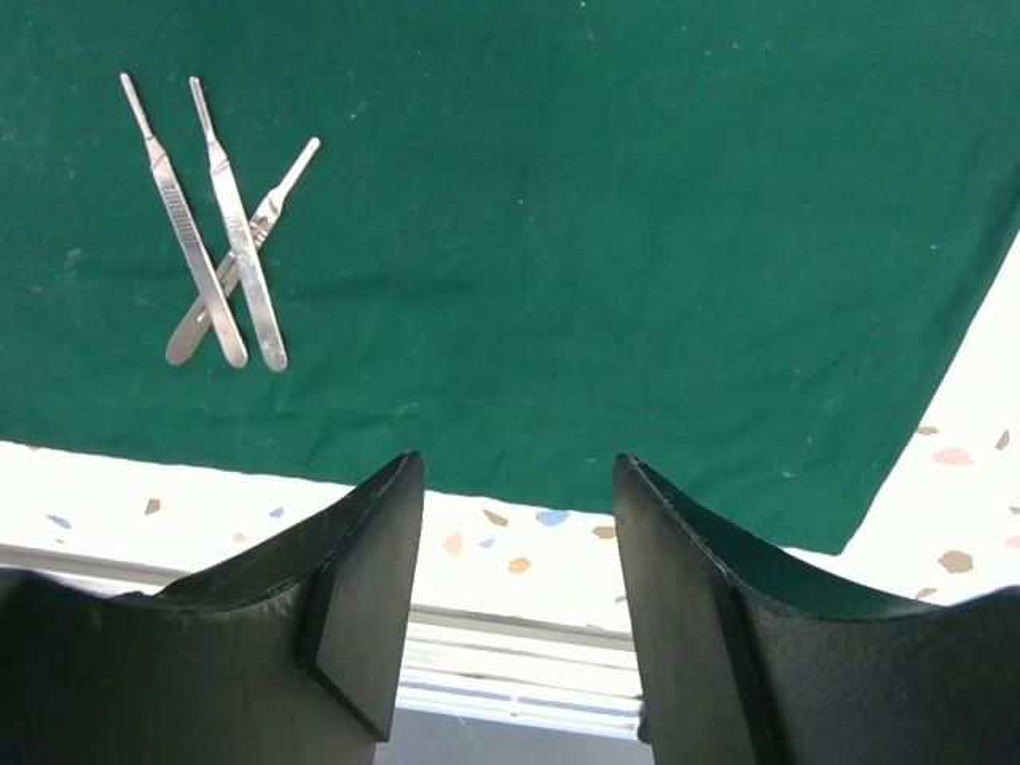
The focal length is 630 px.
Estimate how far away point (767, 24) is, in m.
0.209
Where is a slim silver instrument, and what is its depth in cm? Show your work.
Location: (171, 195)
Endpoints: (123, 73), (241, 366)
Span in pixels = √((241 − 123)² + (366 − 73)²) = 316 px
Real span ≈ 12.5 cm
Distance = focal length × real span / span in pixels = 630 × 12.5 / 316 = 24.9 cm
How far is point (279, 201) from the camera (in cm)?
25.3
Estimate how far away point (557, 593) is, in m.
0.368
